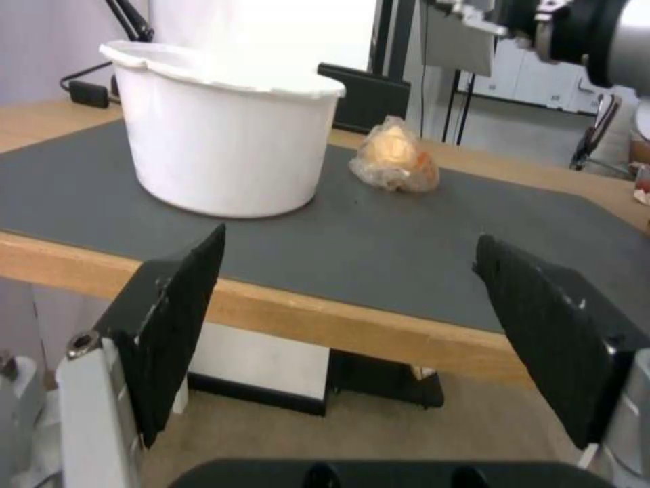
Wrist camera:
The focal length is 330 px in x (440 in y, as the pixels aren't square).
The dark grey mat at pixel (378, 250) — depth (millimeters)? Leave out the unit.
304
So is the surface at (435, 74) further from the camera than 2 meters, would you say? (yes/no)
yes
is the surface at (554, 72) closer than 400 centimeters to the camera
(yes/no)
yes
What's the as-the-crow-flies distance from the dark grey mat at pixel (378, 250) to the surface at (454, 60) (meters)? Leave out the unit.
1.849
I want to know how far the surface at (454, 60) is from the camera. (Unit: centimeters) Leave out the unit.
183.3
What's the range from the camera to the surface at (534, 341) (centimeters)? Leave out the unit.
10.1
